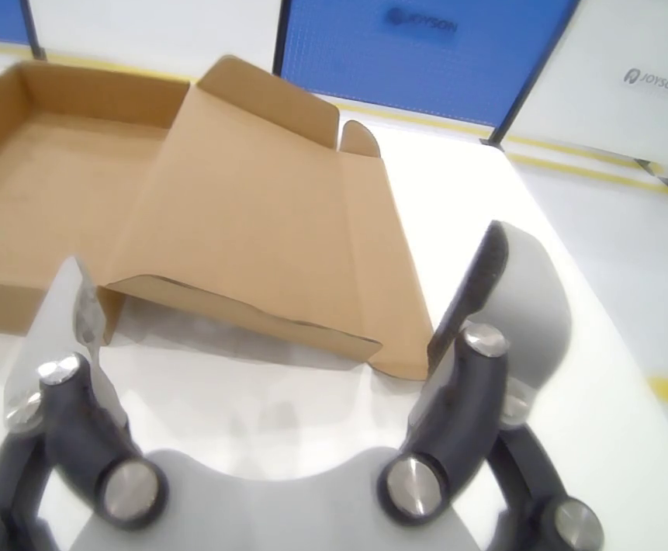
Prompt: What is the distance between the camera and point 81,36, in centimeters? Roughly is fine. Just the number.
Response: 187

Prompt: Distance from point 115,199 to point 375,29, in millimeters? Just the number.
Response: 2122

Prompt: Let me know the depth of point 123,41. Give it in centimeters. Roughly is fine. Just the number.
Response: 192

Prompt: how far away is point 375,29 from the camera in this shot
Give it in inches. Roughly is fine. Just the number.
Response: 78

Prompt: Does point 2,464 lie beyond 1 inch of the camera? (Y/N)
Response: Y

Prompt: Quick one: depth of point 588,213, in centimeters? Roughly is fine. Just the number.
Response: 226

